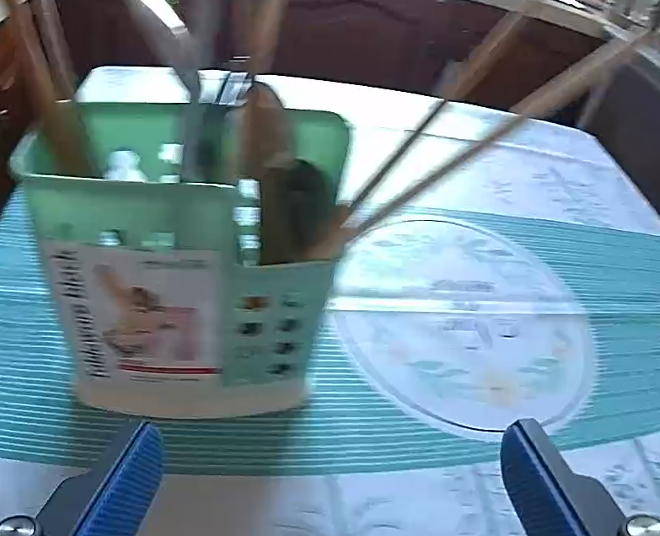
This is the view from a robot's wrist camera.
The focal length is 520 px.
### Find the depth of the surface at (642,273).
45.3 cm

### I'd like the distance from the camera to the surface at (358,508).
24.3 cm

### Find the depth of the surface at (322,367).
30.5 cm

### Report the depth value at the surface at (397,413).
29.0 cm

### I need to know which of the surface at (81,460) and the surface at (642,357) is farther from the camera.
the surface at (642,357)

